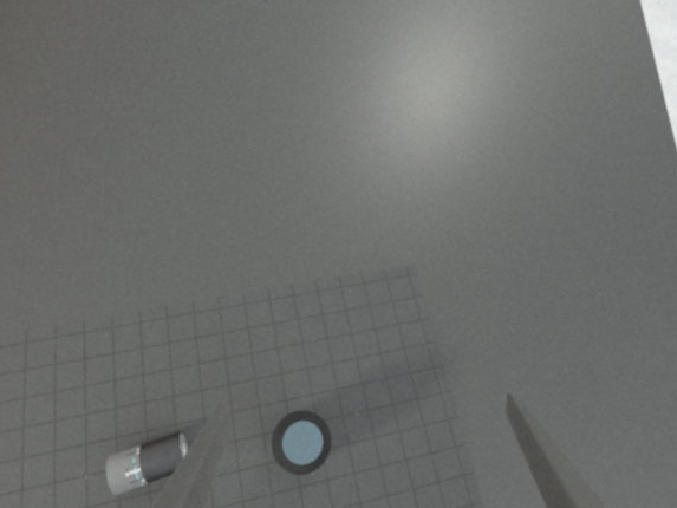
What's the spatial distance between the bottle at (301, 442) and the battery at (145, 463), in cm? Answer: 15.2
depth of point (560, 431)
I need it in cm. Answer: 47.2
Which is closer to where the photo was taken from, point (196, 67) or the battery at (145, 463)? Answer: battery at (145, 463)
Could you estimate how much farther point (466, 435) is from the camera than the bottle at (301, 442), in cm? Answer: 11.9
Who's closer to the camera, point (131, 473) or point (329, 144)? Answer: point (131, 473)
Estimate the camera's range to point (160, 403). I need it in cm. Answer: 44.5
